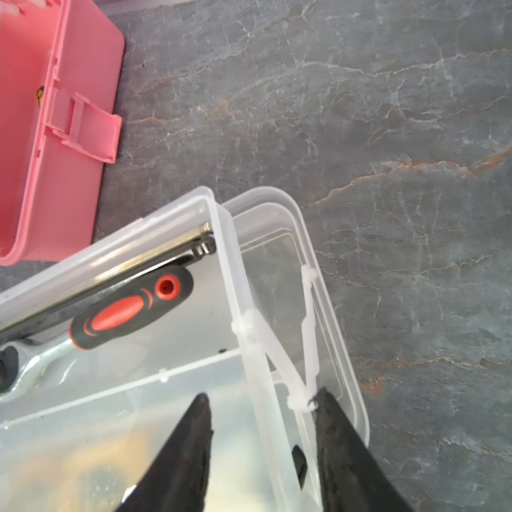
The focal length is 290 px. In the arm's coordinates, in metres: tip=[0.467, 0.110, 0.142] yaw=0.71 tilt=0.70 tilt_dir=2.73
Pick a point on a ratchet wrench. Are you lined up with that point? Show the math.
Ratchet wrench: at (97, 328)
Where the gripper would land, going straight down: (320, 350)
Gap right in the picture ≈ -0.117 m
Gap up in the picture ≈ 0.019 m
Picture right, in the arm's axes = (cos(yaw), sin(yaw)) = (cos(0.71), sin(0.71)) = (0.758, 0.652)
Picture up, in the arm's axes = (-sin(yaw), cos(yaw)) = (-0.652, 0.758)
Move = gap right × picture right + gap up × picture up = -0.117 × (0.758, 0.652) + 0.019 × (-0.652, 0.758) = (-0.101, -0.062) m
New position = tip + move = (0.467, 0.110) + (-0.101, -0.062) = (0.366, 0.048) m
Distance to move = √((-0.101)² + (-0.062)²) = 0.119 m
Lined up (within 0.02 m)? 0.119 ≥ 0.02, so no
